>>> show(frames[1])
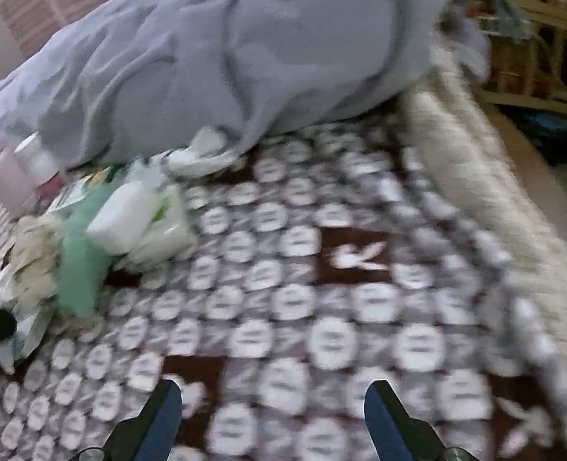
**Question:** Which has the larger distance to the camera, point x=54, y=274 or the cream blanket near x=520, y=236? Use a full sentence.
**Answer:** Comparing how far point x=54, y=274 and the cream blanket near x=520, y=236 are from the camera, the farther is point x=54, y=274.

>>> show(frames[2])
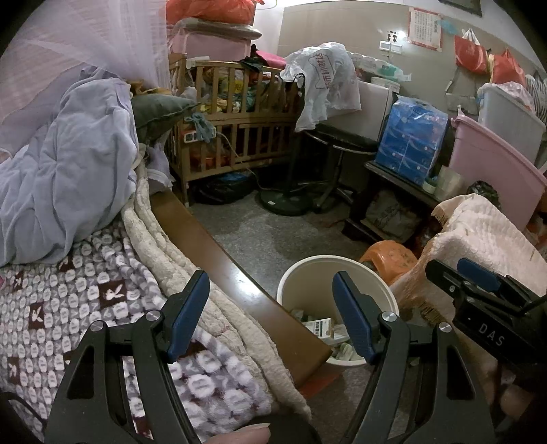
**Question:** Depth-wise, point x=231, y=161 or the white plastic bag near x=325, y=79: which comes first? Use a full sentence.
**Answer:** When point x=231, y=161 and the white plastic bag near x=325, y=79 are compared by distance to the camera, the closer is the white plastic bag near x=325, y=79.

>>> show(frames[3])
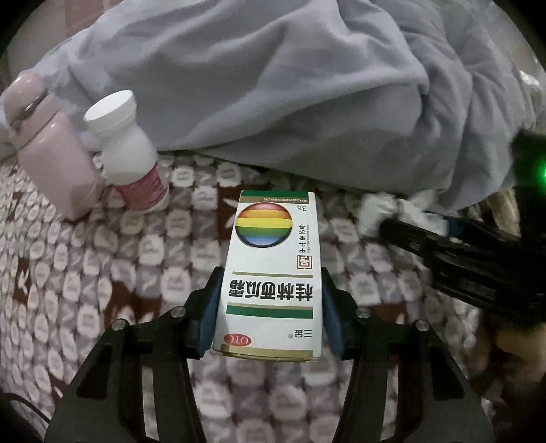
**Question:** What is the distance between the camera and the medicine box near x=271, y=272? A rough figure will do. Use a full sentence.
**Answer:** The medicine box near x=271, y=272 has a depth from the camera of 10 cm.

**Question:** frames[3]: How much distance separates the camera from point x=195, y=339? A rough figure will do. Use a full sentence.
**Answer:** The photo places point x=195, y=339 at a depth of 6 cm.

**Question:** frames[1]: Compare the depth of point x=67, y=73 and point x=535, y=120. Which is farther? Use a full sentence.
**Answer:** Comparing how far point x=67, y=73 and point x=535, y=120 are from the camera, the farther is point x=535, y=120.

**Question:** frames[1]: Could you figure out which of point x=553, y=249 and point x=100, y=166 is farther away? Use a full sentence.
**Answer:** Comparing point x=100, y=166 and point x=553, y=249, the more distant object is point x=100, y=166.

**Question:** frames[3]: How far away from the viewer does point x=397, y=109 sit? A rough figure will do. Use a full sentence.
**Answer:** Point x=397, y=109 appears at a camera distance of 11 cm.

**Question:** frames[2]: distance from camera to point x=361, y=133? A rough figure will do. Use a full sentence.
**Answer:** The distance from the camera to point x=361, y=133 comes out to 104 cm.

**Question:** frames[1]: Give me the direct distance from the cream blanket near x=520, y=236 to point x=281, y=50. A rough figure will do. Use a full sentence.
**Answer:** A string stretched from the cream blanket near x=520, y=236 to point x=281, y=50 would measure 22 cm.

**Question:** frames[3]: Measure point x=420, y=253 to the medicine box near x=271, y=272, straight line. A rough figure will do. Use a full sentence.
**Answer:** The distance of point x=420, y=253 from the medicine box near x=271, y=272 is about 11 cm.

